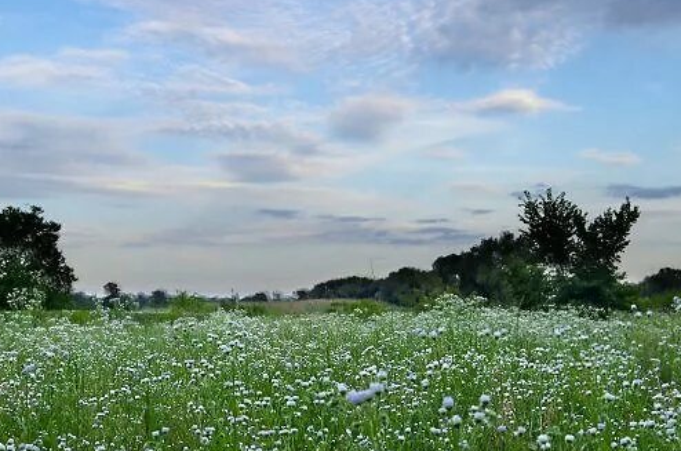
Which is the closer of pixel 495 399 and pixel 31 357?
pixel 495 399

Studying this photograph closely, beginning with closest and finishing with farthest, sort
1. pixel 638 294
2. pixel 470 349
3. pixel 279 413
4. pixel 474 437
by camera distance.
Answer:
pixel 474 437, pixel 279 413, pixel 470 349, pixel 638 294

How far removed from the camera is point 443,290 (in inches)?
1076

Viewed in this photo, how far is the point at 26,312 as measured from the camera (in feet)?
81.1

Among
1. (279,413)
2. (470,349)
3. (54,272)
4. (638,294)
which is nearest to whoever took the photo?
(279,413)

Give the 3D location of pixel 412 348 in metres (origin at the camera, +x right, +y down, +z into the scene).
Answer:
(0.85, 1.45, 11.46)

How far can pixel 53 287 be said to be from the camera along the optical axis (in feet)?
119

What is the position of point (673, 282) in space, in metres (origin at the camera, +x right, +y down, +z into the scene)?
(11.97, 2.04, 35.25)

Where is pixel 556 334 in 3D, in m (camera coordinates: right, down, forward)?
(2.77, 1.40, 12.55)

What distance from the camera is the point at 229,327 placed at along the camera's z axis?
47.4 ft

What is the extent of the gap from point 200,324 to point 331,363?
17.3 ft

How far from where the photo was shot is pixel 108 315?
20.9m

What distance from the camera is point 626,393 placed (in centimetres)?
918

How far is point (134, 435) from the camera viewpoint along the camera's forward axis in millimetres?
7867

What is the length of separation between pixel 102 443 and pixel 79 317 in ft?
56.1

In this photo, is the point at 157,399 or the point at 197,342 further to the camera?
the point at 197,342

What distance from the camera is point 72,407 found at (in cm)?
902

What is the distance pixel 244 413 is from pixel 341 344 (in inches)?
179

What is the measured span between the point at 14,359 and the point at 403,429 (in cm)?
713

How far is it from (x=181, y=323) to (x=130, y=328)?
2.44m

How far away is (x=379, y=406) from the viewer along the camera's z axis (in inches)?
298

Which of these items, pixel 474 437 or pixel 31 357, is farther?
pixel 31 357

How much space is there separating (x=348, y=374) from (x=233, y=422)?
2.04 meters
